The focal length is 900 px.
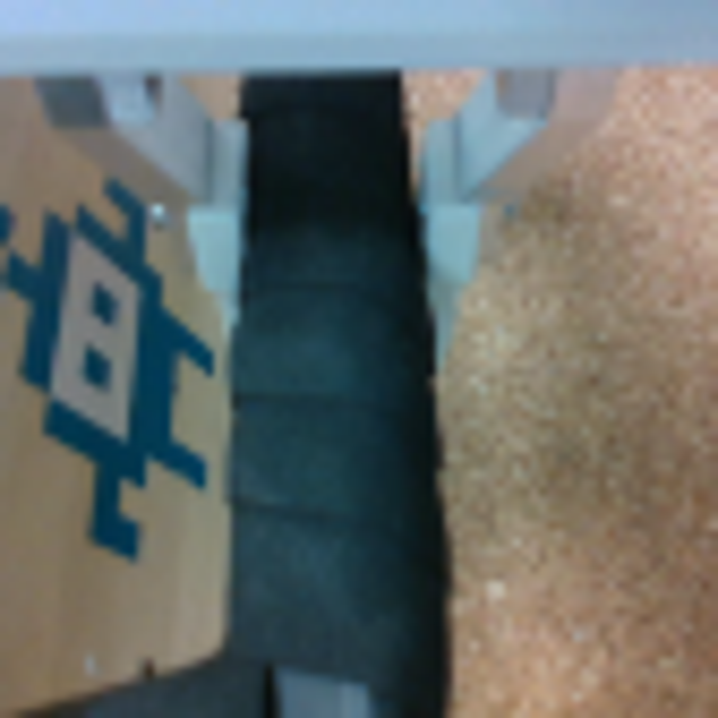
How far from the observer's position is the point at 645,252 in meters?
0.291

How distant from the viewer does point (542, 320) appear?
29.5cm

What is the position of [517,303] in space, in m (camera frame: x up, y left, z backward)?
(0.019, -0.050, -0.302)

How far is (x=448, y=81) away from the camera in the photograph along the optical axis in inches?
13.40

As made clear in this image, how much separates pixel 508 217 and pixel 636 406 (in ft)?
0.281

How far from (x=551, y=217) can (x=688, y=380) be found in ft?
0.256

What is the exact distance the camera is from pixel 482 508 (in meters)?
0.275

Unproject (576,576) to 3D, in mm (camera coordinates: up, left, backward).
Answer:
(-62, -59, -256)

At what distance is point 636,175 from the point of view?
305 mm

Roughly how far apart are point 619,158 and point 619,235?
0.031 meters

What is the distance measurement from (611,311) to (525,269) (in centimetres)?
3.4

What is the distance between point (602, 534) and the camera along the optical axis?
0.258m

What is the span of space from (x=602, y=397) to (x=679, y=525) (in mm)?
45

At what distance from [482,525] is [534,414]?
0.127ft

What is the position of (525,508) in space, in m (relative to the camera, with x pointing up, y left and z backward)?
(-0.045, -0.047, -0.270)

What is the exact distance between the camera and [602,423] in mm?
272

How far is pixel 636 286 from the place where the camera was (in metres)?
0.286

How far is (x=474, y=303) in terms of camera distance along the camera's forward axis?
308 millimetres
